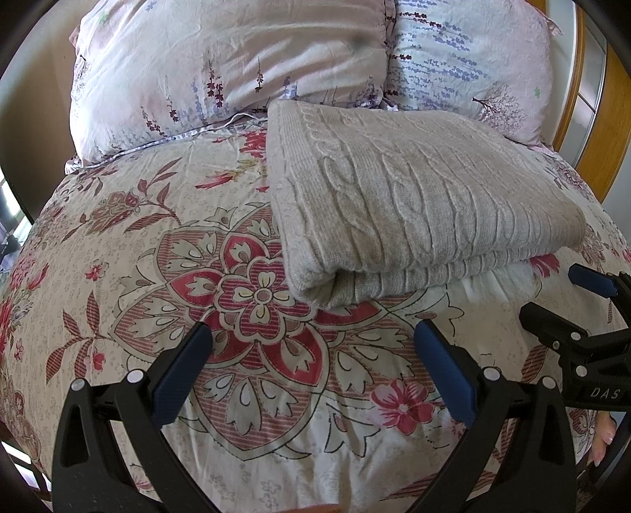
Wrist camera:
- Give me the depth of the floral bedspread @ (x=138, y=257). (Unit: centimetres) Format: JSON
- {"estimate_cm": 14.4}
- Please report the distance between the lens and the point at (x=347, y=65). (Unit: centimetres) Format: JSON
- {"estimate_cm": 23.6}
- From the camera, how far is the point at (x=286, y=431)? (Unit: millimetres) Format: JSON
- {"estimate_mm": 80}
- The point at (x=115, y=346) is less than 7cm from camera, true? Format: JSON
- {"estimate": false}
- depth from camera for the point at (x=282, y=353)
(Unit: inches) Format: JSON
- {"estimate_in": 4.1}
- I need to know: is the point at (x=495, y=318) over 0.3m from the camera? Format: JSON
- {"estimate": false}
